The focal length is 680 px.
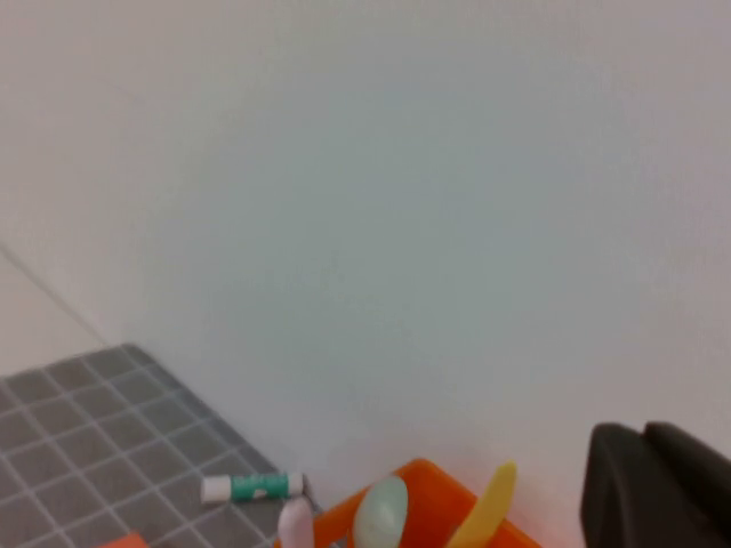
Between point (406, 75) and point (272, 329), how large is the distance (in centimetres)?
25.7

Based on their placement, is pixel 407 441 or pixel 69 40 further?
pixel 69 40

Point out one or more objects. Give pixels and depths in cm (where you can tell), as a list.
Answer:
- holder [417,502]: 51.3 cm
- yellow knife [486,515]

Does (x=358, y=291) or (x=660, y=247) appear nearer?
(x=660, y=247)

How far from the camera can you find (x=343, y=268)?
0.53 metres

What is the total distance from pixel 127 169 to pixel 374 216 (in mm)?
302

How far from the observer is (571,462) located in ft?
1.45

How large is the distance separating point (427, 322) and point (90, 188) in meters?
0.42

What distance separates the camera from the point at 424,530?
511 millimetres

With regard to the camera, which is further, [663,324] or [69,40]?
[69,40]

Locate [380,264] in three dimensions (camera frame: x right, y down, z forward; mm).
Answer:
(19, -13, 505)

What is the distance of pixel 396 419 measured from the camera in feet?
1.74

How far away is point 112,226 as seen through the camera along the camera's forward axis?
28.17 inches

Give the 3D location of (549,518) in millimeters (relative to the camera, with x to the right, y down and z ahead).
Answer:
(129, 158, 461)

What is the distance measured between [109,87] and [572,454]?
1.728 ft

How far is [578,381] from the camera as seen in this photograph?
0.42 meters

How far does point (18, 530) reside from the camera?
1.563ft

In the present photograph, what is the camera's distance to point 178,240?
2.143ft
